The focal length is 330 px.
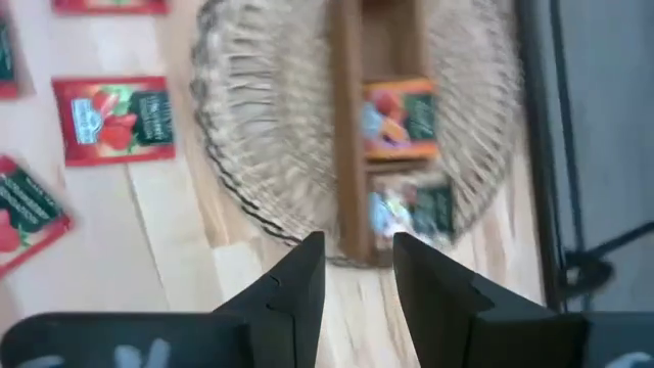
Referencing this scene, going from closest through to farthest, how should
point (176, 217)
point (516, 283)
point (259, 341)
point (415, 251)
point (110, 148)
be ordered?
point (259, 341) < point (415, 251) < point (110, 148) < point (176, 217) < point (516, 283)

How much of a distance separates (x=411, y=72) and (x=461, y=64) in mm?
102

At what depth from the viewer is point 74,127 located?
243mm

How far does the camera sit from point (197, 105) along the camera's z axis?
27.6cm

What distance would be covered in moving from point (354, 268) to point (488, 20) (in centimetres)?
32.5

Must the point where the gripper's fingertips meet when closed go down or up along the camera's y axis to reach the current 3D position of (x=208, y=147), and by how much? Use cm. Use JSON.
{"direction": "up", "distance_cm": 5.1}

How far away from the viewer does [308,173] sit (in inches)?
12.38

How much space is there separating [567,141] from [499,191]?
5.358ft

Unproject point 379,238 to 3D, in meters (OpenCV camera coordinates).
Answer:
(0.045, 0.046, 0.290)

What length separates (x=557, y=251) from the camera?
44.0 cm

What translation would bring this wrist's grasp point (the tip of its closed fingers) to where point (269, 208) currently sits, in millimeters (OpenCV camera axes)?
(-64, 1, 192)

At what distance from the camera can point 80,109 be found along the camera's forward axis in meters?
0.245

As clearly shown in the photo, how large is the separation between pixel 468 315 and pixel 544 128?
0.438 metres

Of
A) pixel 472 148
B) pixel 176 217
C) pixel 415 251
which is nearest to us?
pixel 415 251

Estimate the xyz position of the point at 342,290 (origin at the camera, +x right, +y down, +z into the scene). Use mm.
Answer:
(15, 106, 337)

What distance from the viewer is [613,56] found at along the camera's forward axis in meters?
1.758

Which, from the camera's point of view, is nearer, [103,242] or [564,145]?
[103,242]

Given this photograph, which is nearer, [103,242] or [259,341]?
[259,341]

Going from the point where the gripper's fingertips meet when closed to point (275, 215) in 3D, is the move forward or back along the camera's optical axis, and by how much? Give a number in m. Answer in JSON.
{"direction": "forward", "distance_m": 0.194}

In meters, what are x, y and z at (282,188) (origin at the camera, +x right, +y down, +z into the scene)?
(-0.042, 0.002, 0.305)

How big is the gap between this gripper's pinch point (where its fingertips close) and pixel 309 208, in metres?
0.209

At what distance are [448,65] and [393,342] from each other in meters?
0.313

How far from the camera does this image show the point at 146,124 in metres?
0.262

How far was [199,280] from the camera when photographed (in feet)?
0.936

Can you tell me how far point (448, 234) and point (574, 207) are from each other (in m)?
1.866

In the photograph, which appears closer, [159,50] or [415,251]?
[415,251]

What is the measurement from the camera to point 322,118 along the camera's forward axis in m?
0.316
